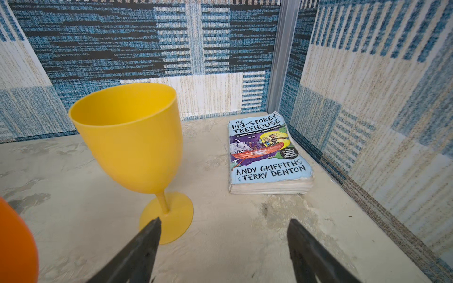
How much does the wrist need to advance for the fingertips to be even with the book near column 269, row 169?
(a) 23.7 centimetres (b) 15.5 centimetres (c) 36.3 centimetres

b

Left or right: where is the book near column 269, row 169 relative to the jaws?
(a) left (b) right

b

